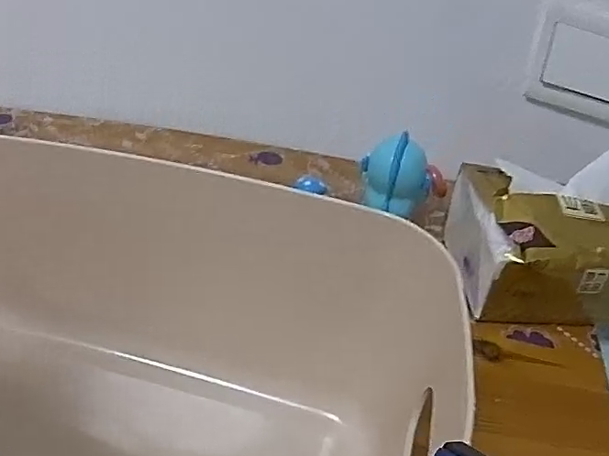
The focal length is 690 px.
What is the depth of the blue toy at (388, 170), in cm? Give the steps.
Real size ≈ 5.2 cm
Edge pixels: (372, 149), (416, 206)
Size in the image = √((416 - 372)² + (206 - 149)²) = 72 px
Distance = focal length · real size / size in the image = 690 · 5.2 / 72 = 49.8 cm
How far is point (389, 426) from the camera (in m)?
0.307
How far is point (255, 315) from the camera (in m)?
0.332
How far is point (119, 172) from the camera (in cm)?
31.3
